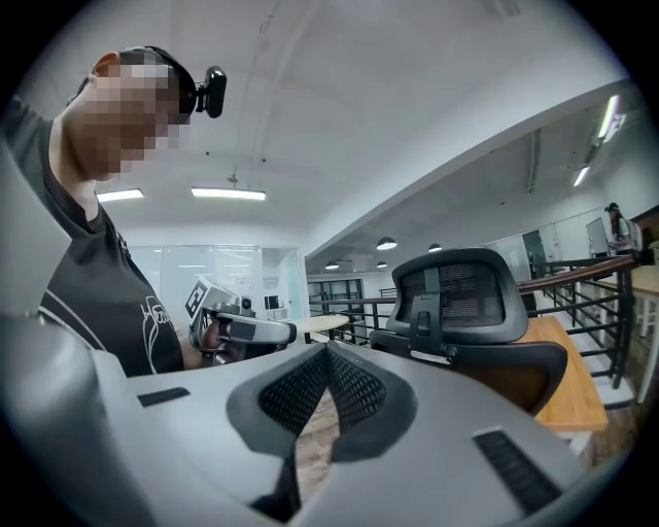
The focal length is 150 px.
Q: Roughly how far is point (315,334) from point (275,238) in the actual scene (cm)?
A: 263.7 cm
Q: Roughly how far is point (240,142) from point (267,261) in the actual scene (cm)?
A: 264.9 cm
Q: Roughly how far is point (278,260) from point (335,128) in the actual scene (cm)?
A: 318.6 cm
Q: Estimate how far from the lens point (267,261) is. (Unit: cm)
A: 374.3 cm
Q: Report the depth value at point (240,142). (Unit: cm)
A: 204.6 cm
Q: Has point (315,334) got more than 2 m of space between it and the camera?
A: Yes
